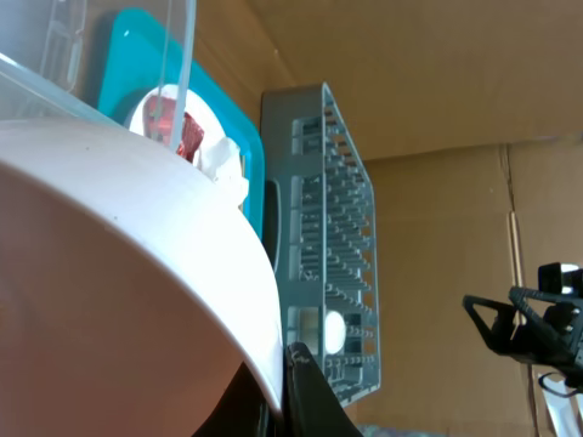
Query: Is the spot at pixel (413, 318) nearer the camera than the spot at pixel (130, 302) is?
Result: no
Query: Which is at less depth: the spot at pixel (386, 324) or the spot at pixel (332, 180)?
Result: the spot at pixel (332, 180)
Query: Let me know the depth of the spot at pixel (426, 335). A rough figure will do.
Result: 1086 mm
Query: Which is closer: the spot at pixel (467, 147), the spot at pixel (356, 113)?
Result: the spot at pixel (356, 113)
